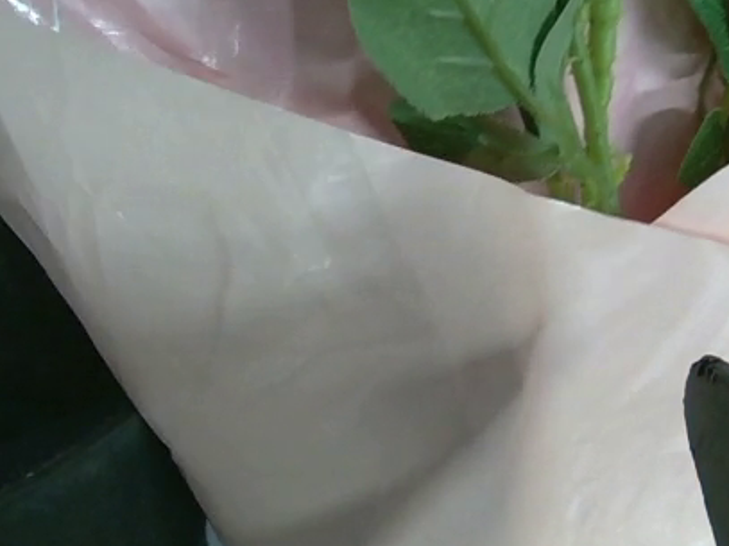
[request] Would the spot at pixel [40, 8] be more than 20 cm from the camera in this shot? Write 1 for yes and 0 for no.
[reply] 0
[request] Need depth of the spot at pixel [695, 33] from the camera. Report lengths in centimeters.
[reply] 18.1
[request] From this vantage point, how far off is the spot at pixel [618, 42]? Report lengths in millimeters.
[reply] 174
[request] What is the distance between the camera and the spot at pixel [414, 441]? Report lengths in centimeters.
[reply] 14.5
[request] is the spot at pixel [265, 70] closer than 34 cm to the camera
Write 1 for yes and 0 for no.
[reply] 1
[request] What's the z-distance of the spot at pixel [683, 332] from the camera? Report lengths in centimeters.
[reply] 17.5
